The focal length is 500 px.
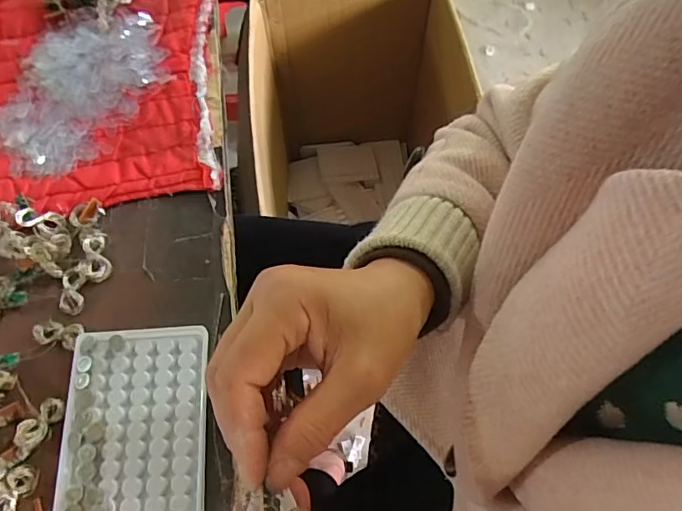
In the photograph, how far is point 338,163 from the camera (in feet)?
3.865

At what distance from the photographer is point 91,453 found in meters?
0.315

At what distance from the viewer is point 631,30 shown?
20.3 centimetres

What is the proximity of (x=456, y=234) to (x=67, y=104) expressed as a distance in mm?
380

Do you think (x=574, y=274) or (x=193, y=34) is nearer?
(x=574, y=274)

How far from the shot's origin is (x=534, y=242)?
0.247m

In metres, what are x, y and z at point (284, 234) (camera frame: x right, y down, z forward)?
(-0.065, -0.024, 0.567)

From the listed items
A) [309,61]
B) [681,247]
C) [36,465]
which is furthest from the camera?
[309,61]

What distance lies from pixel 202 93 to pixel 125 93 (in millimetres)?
72

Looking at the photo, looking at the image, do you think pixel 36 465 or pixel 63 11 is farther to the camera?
pixel 63 11

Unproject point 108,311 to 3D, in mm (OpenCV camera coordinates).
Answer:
(-180, 43, 373)

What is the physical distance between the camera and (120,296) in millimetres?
379

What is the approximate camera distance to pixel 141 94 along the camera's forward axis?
458mm

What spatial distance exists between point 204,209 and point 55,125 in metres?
0.164

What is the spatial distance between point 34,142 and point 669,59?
0.458 meters

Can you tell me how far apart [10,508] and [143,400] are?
0.104 m

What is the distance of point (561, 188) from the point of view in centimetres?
23.3

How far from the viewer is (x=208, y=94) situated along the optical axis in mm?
464

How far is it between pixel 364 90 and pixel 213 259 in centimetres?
78.6

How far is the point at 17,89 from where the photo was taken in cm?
46.0

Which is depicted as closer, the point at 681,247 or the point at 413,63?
the point at 681,247

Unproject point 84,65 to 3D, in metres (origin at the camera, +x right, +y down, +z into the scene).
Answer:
(-0.242, -0.179, 0.466)

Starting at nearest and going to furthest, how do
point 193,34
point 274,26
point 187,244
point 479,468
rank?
point 479,468 < point 187,244 < point 193,34 < point 274,26
